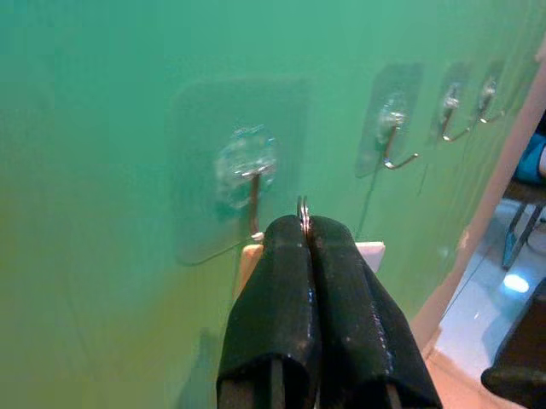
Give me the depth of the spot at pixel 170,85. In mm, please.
I'd say 85 millimeters.
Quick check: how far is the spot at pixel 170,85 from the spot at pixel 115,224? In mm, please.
approx 38 millimeters
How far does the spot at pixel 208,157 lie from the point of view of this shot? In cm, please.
That's 10.2 centimeters.
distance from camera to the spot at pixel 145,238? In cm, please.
It's 9.8 centimeters away.
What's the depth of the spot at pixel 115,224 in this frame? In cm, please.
Depth: 9.0 centimeters.
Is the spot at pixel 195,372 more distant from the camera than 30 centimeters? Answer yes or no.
No.
